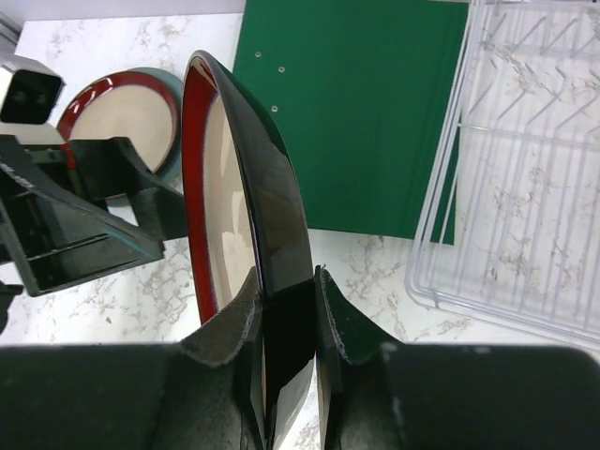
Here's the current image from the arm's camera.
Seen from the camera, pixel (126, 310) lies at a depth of 50.2 centimetres.
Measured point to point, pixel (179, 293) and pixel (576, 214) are 48.0 centimetres apart.
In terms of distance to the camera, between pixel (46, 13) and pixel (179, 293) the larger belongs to pixel (46, 13).
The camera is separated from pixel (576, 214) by 39.2 centimetres.
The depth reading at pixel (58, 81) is 27.3 centimetres.
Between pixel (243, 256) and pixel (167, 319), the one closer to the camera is pixel (243, 256).
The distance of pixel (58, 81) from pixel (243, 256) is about 20.4 centimetres.
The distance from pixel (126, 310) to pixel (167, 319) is 6.6 centimetres.
